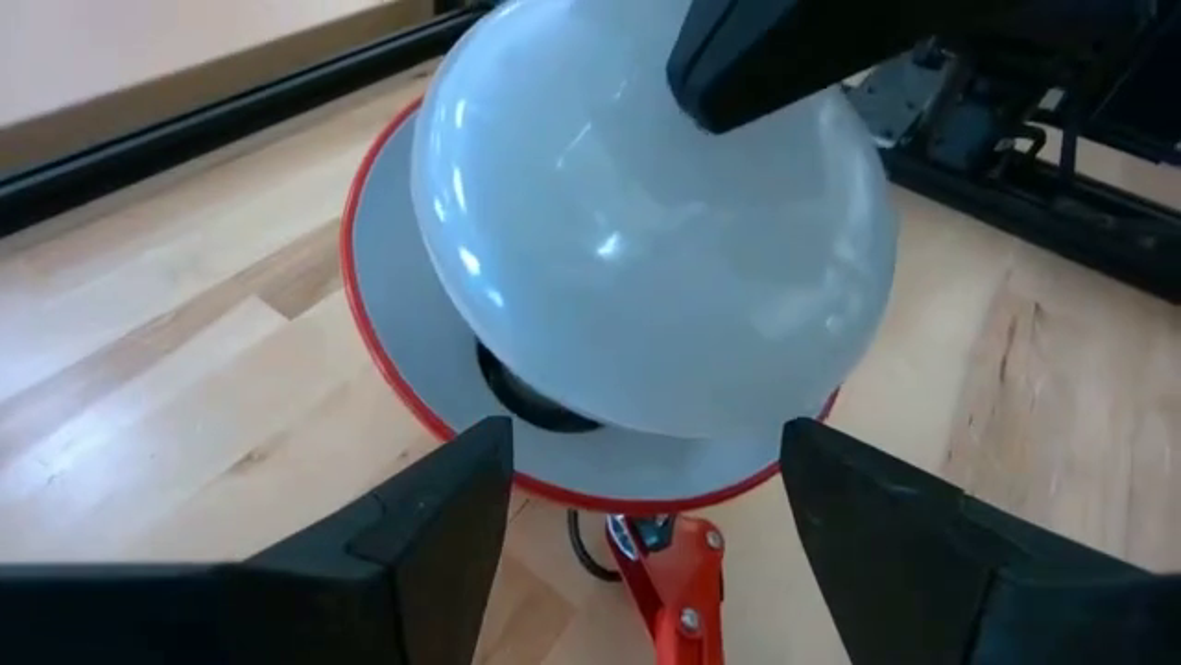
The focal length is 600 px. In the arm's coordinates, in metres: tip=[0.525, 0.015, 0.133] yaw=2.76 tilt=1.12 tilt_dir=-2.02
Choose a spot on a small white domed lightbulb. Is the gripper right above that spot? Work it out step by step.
Small white domed lightbulb: at (644, 241)
Going straight down, the gripper lands at: (651, 441)
Offset right in the image: about -0.008 m
Offset up in the image: about 0.014 m
Image right, in the arm's axes = (cos(yaw), sin(yaw)) = (cos(2.76), sin(2.76)) = (-0.928, 0.372)
Image up, in the arm's axes = (-sin(yaw), cos(yaw)) = (-0.372, -0.928)
Move = offset right * image right + offset up * image up = -0.008 * (-0.928, 0.372) + 0.014 * (-0.372, -0.928) = (0.002, -0.016) m
New position = tip + move = (0.525, 0.015) + (0.002, -0.016) = (0.527, -0.001) m
Length of the move = sqrt(0.002^2 + (-0.016)^2) = 0.016 m
Lined up (within 0.02 m)? 0.016 < 0.02, so yes
